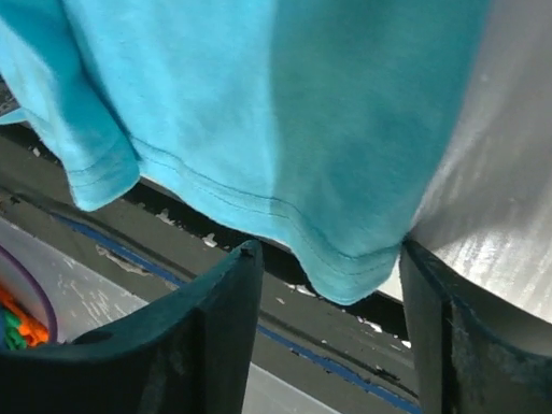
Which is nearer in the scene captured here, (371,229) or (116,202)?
(371,229)

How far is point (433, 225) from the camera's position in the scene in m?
0.132

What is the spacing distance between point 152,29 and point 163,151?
4.7 centimetres

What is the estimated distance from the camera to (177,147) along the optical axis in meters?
0.163

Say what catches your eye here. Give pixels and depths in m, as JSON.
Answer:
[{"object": "teal t-shirt", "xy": [348, 273], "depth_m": 0.146}]

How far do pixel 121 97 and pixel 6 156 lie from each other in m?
0.165

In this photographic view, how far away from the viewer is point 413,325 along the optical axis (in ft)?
0.381

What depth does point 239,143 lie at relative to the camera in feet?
0.478

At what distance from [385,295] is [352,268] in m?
0.042

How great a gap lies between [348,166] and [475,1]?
0.054 metres

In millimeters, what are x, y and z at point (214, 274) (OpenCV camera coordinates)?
(-14, 16, 112)

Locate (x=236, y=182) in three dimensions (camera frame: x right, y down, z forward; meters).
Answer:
(-0.013, -0.009, 0.158)

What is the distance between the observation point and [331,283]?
151mm

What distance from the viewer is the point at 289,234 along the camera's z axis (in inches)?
6.20

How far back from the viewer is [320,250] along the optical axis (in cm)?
14.7

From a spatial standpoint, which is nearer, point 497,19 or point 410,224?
point 497,19

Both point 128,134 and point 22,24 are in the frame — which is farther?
point 128,134

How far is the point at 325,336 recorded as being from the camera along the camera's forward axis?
22.7 cm
